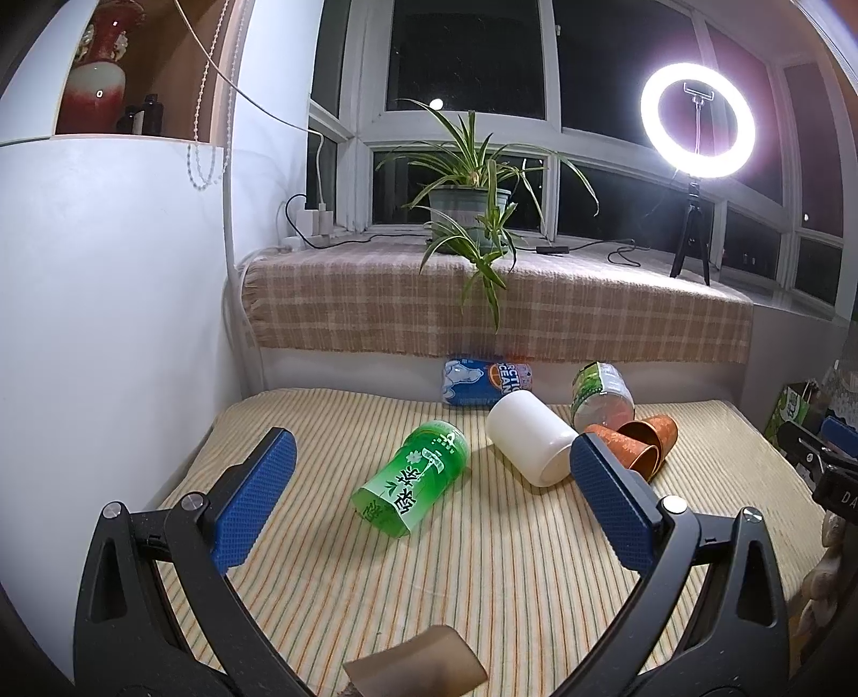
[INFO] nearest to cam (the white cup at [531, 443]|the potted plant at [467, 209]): The white cup.
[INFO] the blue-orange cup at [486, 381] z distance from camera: 0.439 m.
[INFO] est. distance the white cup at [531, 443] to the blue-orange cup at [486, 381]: 0.141 m.
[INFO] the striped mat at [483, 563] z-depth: 0.230 m.
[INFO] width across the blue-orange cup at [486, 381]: 0.065 m.
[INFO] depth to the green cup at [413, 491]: 0.254 m.
